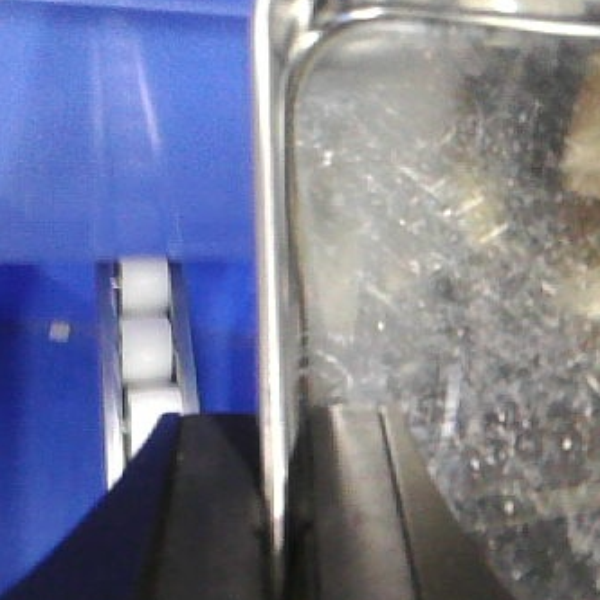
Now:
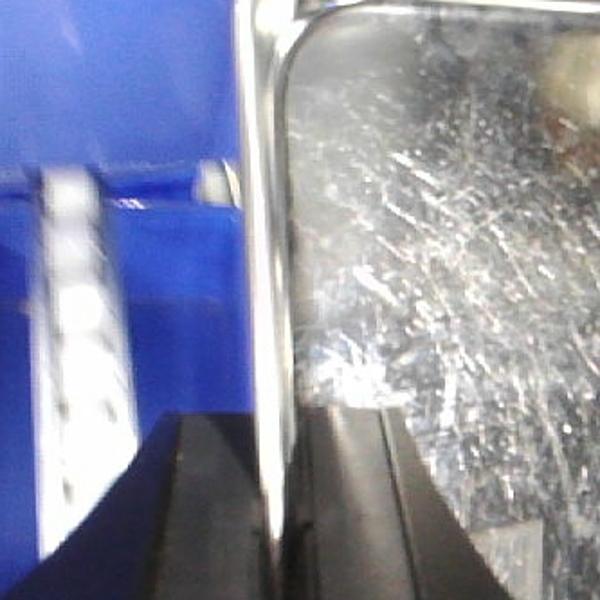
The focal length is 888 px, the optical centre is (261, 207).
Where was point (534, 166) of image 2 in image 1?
[538, 184]
